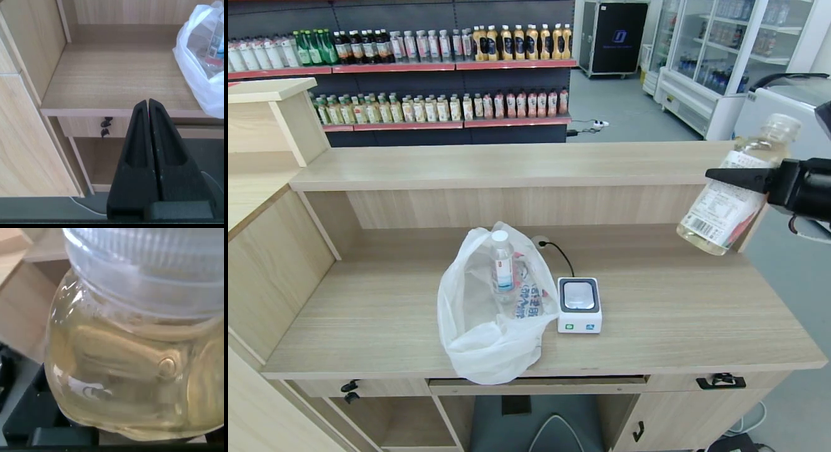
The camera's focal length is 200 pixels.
### which one is more distant point (202, 63) or point (47, 156)
Point (47, 156), by depth.

### How much distance separates the camera from point (223, 183)?
93.4 cm.

### I want to know how far point (202, 63) is from point (136, 30).
Estimated: 27.9 cm.

### Along the viewing direction, how far away is point (189, 51)?
Close to 46.0 cm.

### From this vantage point, how far off is point (41, 83)?
Looks like 50.4 cm.

